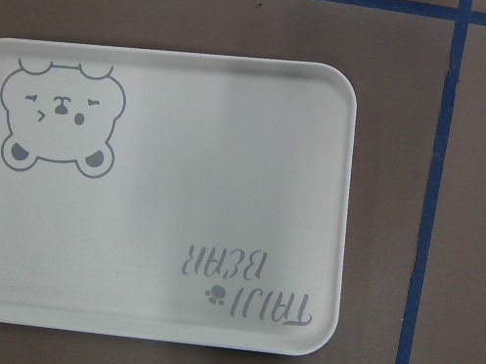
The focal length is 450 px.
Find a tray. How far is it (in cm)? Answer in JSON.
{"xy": [163, 190], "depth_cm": 36.0}
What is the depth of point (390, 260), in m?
0.352
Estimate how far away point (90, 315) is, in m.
0.359
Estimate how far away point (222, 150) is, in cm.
35.9
